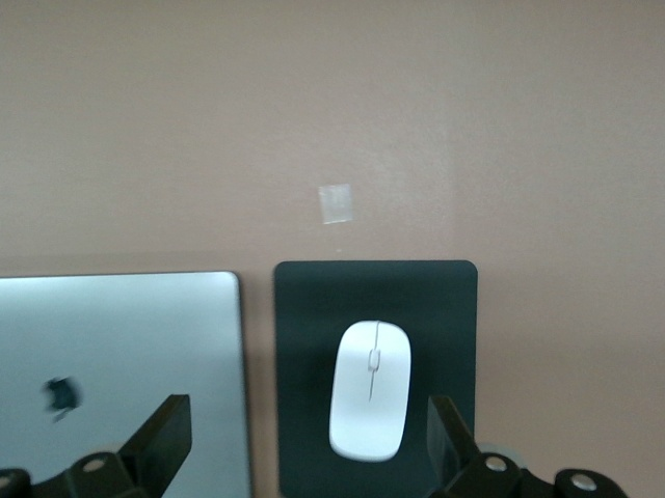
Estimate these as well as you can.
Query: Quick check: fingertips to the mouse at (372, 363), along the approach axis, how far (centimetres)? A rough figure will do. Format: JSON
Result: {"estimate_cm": 15}
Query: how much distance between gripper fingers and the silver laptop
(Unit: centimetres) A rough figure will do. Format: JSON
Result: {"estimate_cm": 25}
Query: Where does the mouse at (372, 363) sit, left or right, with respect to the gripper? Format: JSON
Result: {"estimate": "right"}
